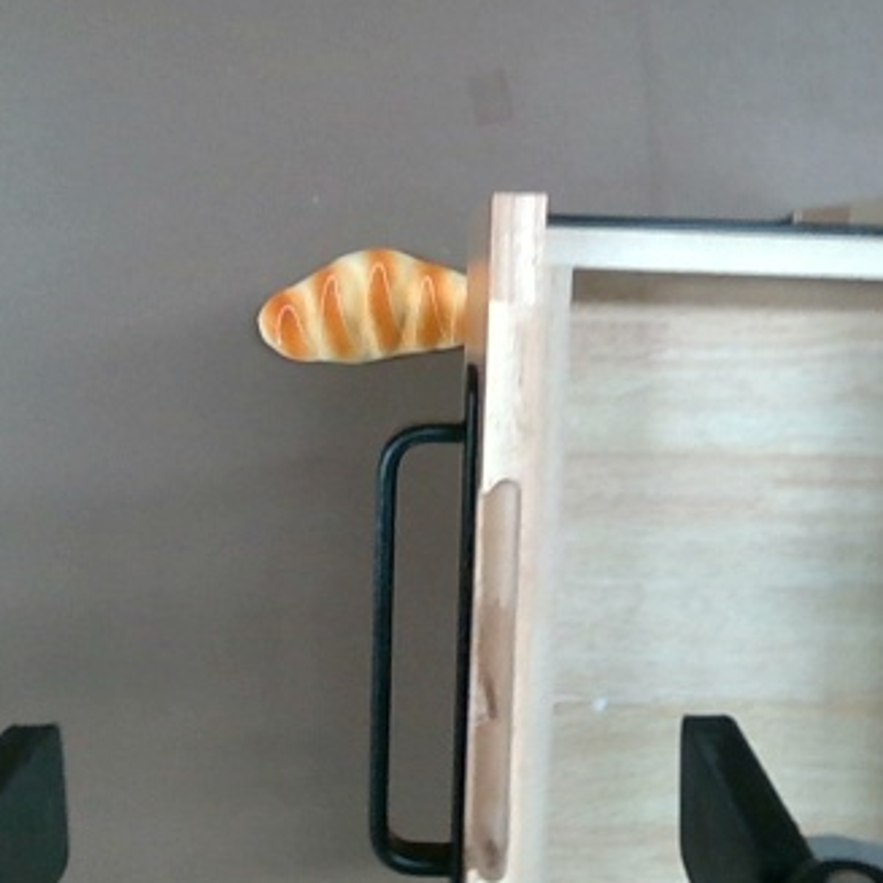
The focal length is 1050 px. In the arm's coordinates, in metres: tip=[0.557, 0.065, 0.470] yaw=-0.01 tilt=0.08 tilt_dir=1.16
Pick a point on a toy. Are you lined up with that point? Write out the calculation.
Toy: pixel (363, 311)
Going straight down, the gripper lands at: (386, 450)
Error right in the picture ≈ -0.015 m
Error up in the picture ≈ 0.038 m
Picture right, in the arm's axes = (cos(yaw), sin(yaw)) = (cos(-0.01), sin(-0.01)) = (1.000, -0.010)
Picture up, in the arm's axes = (-sin(yaw), cos(yaw)) = (0.010, 1.000)
Move = error right · picture right + error up · picture up = -0.015 · (1.000, -0.010) + 0.038 · (0.010, 1.000) = (-0.015, 0.038) m
Goal = tip + move = (0.557, 0.065) + (-0.015, 0.038) = (0.542, 0.103) m
Distance to move = √((-0.015)² + 0.038²) = 0.041 m
Lined up (within 0.02 m)? 0.041 ≥ 0.02, so no
